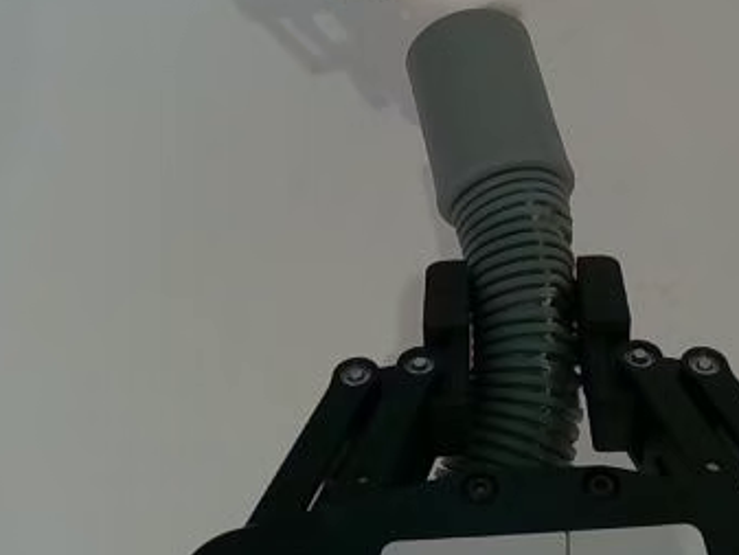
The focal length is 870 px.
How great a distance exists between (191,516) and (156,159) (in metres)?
0.130

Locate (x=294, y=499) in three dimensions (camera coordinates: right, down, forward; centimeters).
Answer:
(-1.1, 3.2, 13.4)

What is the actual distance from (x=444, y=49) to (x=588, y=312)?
62mm

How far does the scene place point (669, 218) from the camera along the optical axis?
1.015 ft

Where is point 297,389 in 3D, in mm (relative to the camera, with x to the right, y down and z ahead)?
(-21, 34, 275)

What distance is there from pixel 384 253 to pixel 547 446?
155mm

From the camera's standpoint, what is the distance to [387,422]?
146 millimetres

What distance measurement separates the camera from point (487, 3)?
0.176m

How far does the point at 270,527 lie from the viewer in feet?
0.389

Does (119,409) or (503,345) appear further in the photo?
(119,409)

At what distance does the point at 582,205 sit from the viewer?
312mm

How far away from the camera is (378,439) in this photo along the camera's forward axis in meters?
0.144

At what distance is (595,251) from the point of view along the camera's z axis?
0.302m

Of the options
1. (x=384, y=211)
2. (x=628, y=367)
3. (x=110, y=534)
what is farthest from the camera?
(x=384, y=211)

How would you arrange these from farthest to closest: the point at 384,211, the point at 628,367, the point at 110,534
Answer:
the point at 384,211, the point at 110,534, the point at 628,367

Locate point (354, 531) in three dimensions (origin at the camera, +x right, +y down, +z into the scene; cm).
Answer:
(-0.2, 3.3, 11.6)

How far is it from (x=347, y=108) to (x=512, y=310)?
192mm

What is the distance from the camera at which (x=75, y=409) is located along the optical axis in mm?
271

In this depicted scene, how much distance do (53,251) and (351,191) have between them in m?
0.100

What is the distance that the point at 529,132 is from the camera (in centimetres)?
16.7

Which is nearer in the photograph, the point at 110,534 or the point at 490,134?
the point at 490,134

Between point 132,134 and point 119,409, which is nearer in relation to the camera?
point 119,409

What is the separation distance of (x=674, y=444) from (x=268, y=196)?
0.669ft
